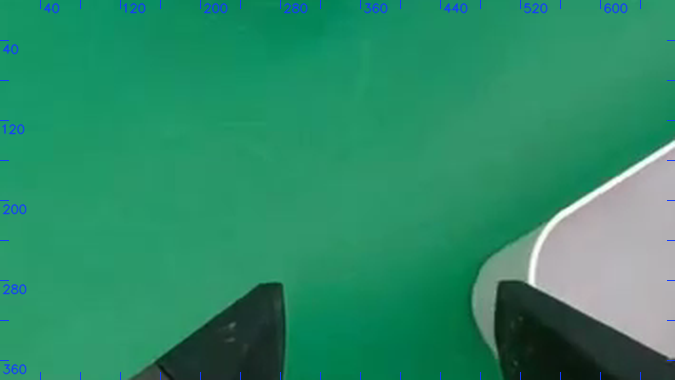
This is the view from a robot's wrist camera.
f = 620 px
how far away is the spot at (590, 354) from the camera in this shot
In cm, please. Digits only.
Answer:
7.4
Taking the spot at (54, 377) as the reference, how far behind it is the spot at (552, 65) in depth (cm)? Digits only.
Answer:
5.3
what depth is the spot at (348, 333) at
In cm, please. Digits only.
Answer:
24.1
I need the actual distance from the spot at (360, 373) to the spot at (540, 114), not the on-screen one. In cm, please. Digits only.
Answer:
13.5
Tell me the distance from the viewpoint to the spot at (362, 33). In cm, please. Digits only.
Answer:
26.8
